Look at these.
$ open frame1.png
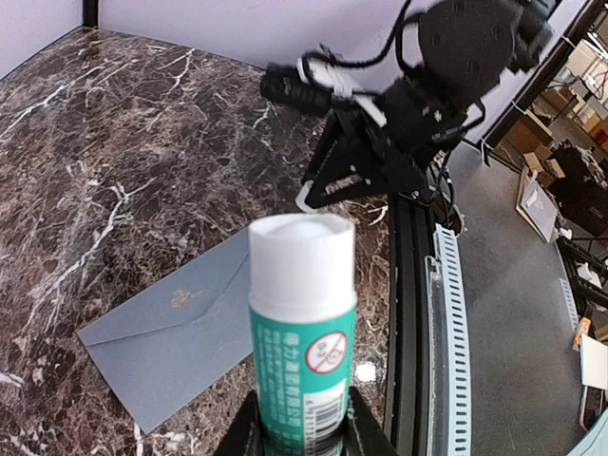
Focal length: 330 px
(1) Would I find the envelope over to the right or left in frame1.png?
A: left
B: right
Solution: A
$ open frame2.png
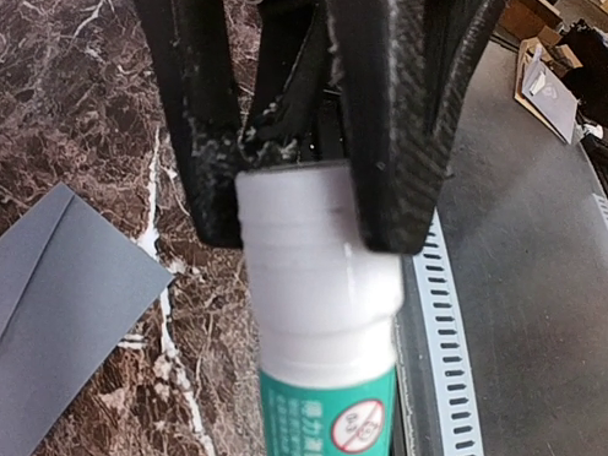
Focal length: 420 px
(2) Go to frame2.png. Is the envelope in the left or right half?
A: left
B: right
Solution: A
